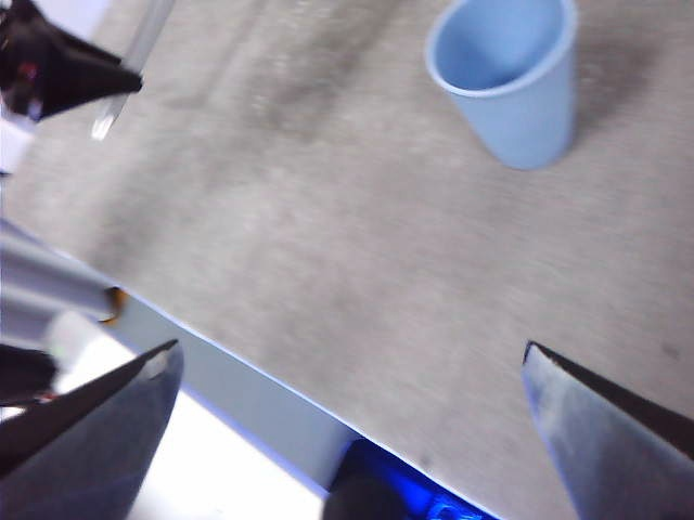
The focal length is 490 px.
1. Find: distance between gripper tips and the cup at (500, 54). Measure in mm. Number only.
269
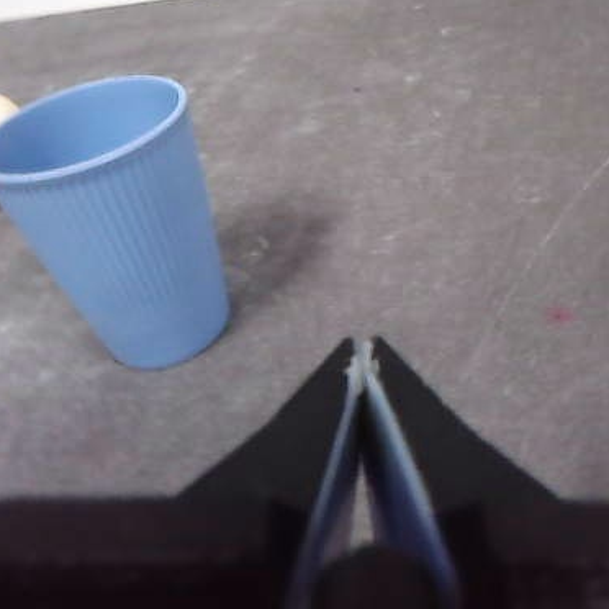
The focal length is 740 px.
2. Find: distance between gripper tips and the cup. Measure in mm. Number only.
157
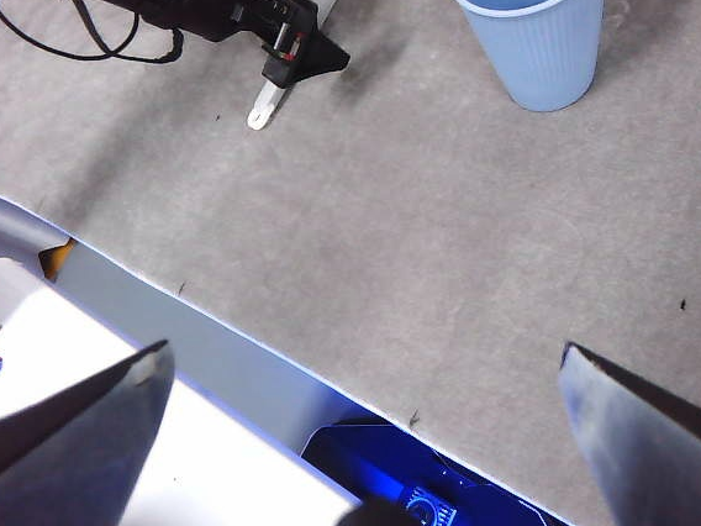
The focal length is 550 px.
3. Find: distance between gripper tips and the cup. Measure in mm. Number only.
227
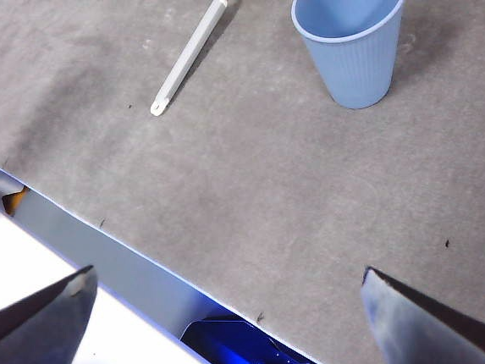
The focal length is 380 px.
4. Find: distance between gripper tips and the cup. Measure in mm. Number only.
235
